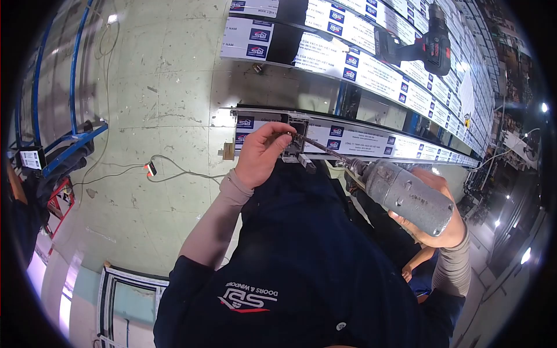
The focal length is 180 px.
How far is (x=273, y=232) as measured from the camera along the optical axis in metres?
0.29

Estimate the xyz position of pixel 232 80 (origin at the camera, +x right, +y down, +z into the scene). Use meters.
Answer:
(-0.328, -0.588, 1.057)

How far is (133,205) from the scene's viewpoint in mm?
1250

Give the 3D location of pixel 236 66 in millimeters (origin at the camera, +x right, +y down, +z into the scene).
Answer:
(-294, -668, 1002)

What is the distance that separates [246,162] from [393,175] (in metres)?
0.23

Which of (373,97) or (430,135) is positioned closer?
(430,135)

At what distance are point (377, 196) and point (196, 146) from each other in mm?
1280

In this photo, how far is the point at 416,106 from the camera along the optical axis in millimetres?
504

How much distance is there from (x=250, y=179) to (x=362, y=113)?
146.3cm

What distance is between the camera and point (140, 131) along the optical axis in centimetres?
99.4

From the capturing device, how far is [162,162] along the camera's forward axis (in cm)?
117.0

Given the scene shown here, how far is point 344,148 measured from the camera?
0.50 meters

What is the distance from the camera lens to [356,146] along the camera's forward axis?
512 millimetres

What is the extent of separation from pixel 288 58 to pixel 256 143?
0.22 meters

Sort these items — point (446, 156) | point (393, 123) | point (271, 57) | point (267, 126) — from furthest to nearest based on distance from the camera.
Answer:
1. point (393, 123)
2. point (446, 156)
3. point (271, 57)
4. point (267, 126)

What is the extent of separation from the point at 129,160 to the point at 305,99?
1.50 m

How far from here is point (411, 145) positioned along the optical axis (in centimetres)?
58.6

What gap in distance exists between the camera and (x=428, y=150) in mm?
639

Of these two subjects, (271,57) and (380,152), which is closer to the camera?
(271,57)

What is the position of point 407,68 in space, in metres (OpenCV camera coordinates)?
(0.431, -0.342, 0.420)

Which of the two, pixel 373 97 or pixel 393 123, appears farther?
pixel 393 123

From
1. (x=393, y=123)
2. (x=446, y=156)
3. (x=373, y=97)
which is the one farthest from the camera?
(x=393, y=123)

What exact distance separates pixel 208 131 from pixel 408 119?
124.7 centimetres
